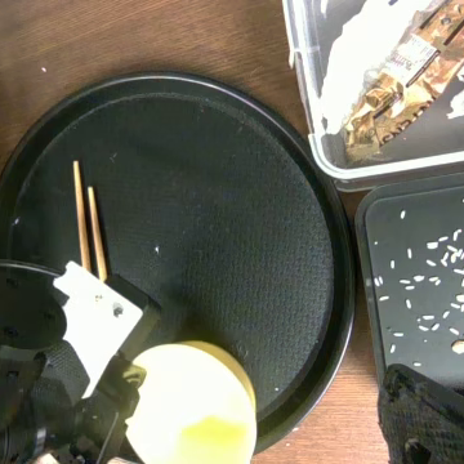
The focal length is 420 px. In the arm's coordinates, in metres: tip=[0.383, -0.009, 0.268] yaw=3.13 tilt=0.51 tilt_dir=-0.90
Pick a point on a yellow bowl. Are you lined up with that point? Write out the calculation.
Yellow bowl: at (191, 424)
Spot straight below the gripper: (286, 260)
Gap right in the picture: about -0.078 m
Gap up in the picture: about -0.148 m
Picture right, in the arm's axes = (cos(yaw), sin(yaw)) = (cos(3.13), sin(3.13)) = (-1.000, 0.012)
Picture up, in the arm's axes = (-sin(yaw), cos(yaw)) = (-0.012, -1.000)
Move = gap right * picture right + gap up * picture up = -0.078 * (-1.000, 0.012) + (-0.148) * (-0.012, -1.000) = (0.080, 0.147) m
New position = tip + move = (0.383, -0.009) + (0.080, 0.147) = (0.463, 0.138) m
Distance to move = sqrt(0.080^2 + 0.147^2) = 0.167 m
Lined up (within 0.02 m)? 0.167 >= 0.02, so no
